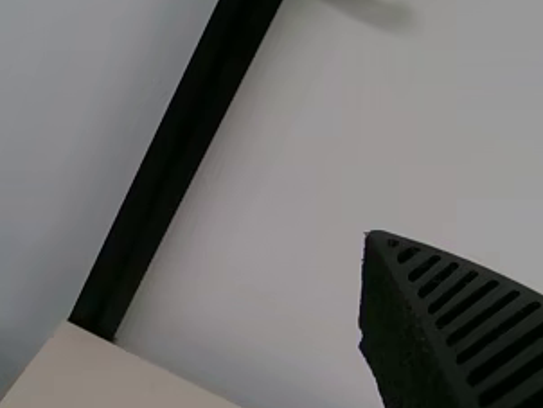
Q: What's the distance from my viewpoint to pixel (453, 184) (inches)?
A: 24.0 inches
Q: Kindly provide the distance between pixel (178, 162) and pixel (453, 184). Report lengths in inches.
A: 9.2 inches
Q: Tell me the distance from the viewpoint to pixel (540, 123). Report lengths in inches.
A: 23.6 inches
Q: Checking: how far is pixel (178, 162) from my camera right now (inches)?
A: 22.9 inches
Q: Report the depth value at pixel (353, 225). Report lengths in inches.
A: 24.3 inches
